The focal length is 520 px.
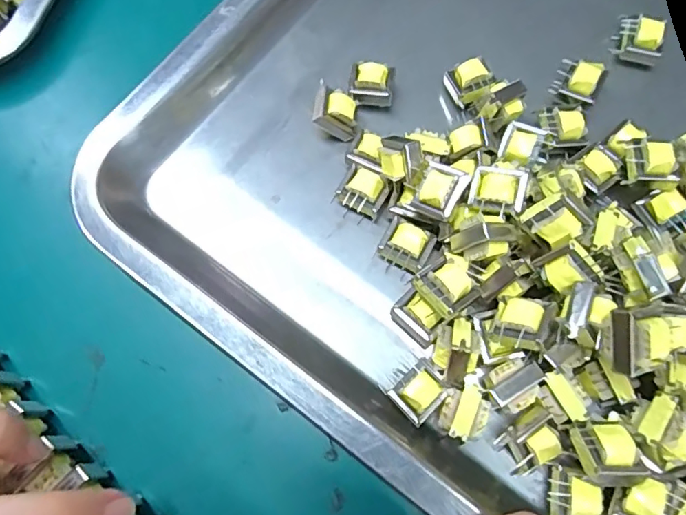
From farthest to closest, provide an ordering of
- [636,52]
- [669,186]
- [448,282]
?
[636,52] > [669,186] > [448,282]

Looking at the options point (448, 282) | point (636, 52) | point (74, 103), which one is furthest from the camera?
point (74, 103)

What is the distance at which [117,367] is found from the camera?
213mm

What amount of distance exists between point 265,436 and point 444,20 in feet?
0.70

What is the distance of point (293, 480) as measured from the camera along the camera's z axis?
7.75 inches

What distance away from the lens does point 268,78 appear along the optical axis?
25.1 centimetres

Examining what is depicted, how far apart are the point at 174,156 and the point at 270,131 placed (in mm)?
45

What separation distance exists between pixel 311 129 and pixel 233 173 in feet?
0.13

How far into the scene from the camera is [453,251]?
0.20 metres

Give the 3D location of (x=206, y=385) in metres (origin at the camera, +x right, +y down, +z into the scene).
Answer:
(-0.054, 0.051, 0.209)

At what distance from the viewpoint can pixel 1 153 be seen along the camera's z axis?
0.811 feet

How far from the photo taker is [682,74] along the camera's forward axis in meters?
0.24

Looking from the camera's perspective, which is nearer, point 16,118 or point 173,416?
point 173,416

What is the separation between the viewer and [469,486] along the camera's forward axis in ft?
0.62

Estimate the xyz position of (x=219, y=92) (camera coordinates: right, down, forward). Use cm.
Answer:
(-5.7, -7.6, 24.5)

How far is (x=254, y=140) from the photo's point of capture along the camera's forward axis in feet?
0.80

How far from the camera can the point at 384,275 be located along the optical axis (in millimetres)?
220

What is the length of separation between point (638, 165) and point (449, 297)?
9.3cm

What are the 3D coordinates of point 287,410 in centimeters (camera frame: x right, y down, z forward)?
(-2.2, 6.0, 20.5)

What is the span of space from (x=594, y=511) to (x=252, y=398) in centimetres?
12.7

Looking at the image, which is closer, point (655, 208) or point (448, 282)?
point (448, 282)

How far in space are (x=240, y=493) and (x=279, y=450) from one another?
2.1 centimetres
